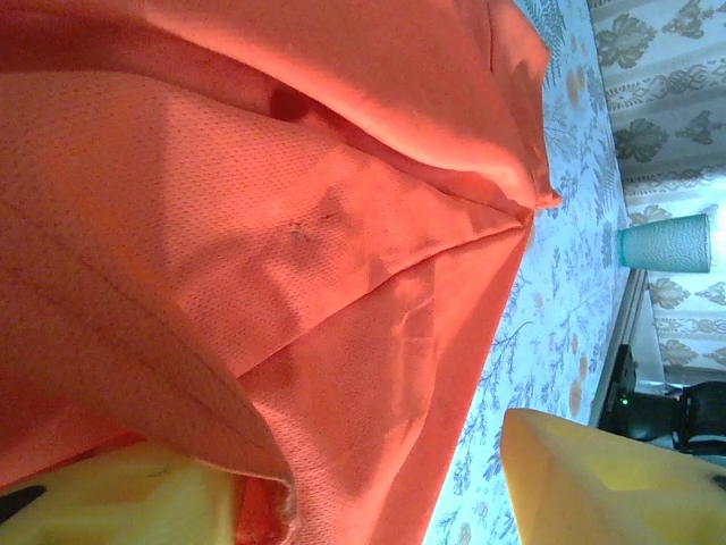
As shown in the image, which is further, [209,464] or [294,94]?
[294,94]

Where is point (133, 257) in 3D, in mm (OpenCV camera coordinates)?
(-48, -3, 91)

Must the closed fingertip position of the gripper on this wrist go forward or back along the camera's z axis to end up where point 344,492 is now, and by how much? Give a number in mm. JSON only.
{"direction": "forward", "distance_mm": 42}

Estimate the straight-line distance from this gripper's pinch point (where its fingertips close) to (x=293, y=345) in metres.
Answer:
0.05

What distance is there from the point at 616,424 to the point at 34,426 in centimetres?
59.2

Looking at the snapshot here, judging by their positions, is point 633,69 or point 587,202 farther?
point 633,69

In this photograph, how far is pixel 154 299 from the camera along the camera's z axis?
86 millimetres

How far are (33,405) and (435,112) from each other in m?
0.17

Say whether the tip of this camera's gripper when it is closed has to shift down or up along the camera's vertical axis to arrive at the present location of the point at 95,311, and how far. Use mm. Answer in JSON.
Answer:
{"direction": "up", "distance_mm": 27}

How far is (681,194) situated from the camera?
650 millimetres

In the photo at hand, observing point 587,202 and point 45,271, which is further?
point 587,202

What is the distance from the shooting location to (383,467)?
0.506 ft

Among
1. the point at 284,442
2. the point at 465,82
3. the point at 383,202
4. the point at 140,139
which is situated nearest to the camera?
the point at 140,139

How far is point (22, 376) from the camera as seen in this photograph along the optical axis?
0.08m

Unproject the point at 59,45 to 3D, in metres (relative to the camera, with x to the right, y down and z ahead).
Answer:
(-0.064, -0.047, 0.090)

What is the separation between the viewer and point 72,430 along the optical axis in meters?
0.08

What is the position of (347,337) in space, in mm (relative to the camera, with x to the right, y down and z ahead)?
(-7, 23, 155)

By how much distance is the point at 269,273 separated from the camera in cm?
12.5

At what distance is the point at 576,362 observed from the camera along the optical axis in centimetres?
45.8

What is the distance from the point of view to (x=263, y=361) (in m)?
0.12

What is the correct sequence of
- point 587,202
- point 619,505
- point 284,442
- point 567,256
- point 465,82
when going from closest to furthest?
point 619,505
point 284,442
point 465,82
point 567,256
point 587,202

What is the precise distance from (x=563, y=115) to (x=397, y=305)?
1.225 ft

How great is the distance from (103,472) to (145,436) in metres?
0.01

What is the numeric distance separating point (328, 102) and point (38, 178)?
0.278 feet

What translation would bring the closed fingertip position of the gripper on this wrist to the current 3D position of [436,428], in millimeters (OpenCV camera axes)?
(37, 52, 152)

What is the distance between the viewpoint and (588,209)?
0.51m

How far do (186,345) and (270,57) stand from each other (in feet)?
0.25
